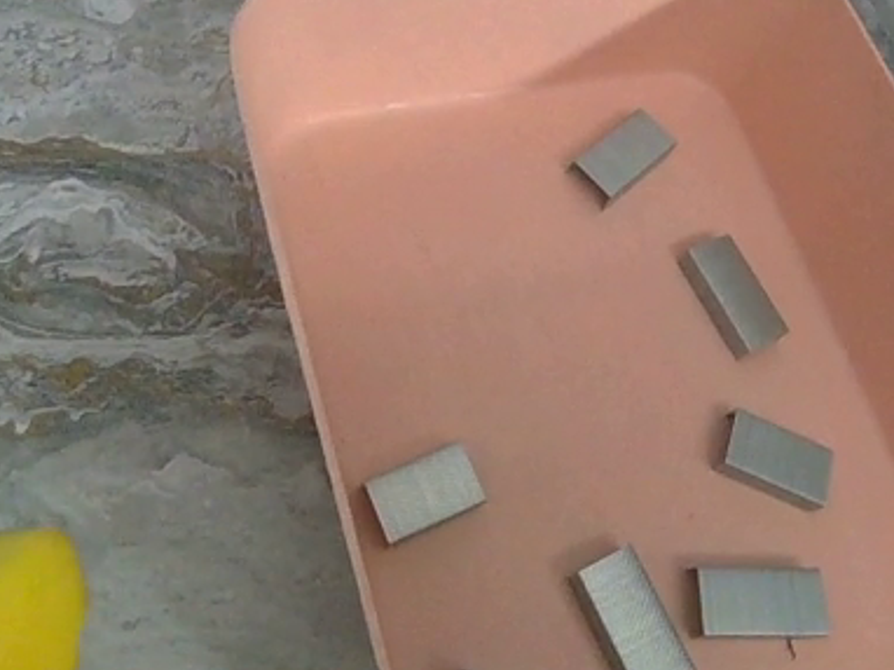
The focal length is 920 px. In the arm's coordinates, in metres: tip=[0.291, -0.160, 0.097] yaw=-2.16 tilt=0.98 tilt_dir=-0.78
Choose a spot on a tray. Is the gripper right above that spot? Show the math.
Tray: pixel (464, 263)
Going straight down, the gripper lands at: (412, 650)
Error right in the image ≈ 0.007 m
Error up in the image ≈ 0.076 m
Image right, in the arm's axes = (cos(yaw), sin(yaw)) = (cos(-2.16), sin(-2.16)) = (-0.556, -0.831)
Image up, in the arm's axes = (-sin(yaw), cos(yaw)) = (0.831, -0.556)
Move = error right × image right + error up × image up = 0.007 × (-0.556, -0.831) + 0.076 × (0.831, -0.556) = (0.059, -0.048) m
Target = tip + move = (0.291, -0.160) + (0.059, -0.048) = (0.350, -0.208) m
Length of the move = √(0.059² + (-0.048)²) = 0.076 m
Lined up (within 0.02 m)? 0.076 ≥ 0.02, so no
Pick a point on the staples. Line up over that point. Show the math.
Staples: pixel (778, 460)
Going straight down, the gripper lands at: (412, 650)
Error right in the image ≈ 0.073 m
Error up in the image ≈ 0.037 m
Image right, in the arm's axes = (cos(yaw), sin(yaw)) = (cos(-2.16), sin(-2.16)) = (-0.556, -0.831)
Image up, in the arm's axes = (-sin(yaw), cos(yaw)) = (0.831, -0.556)
Move = error right × image right + error up × image up = 0.073 × (-0.556, -0.831) + 0.037 × (0.831, -0.556) = (-0.010, -0.081) m
Target = tip + move = (0.291, -0.160) + (-0.010, -0.081) = (0.281, -0.241) m
Length of the move = √((-0.010)² + (-0.081)²) = 0.082 m
Lined up already (within 0.02 m)? 0.082 ≥ 0.02, so no
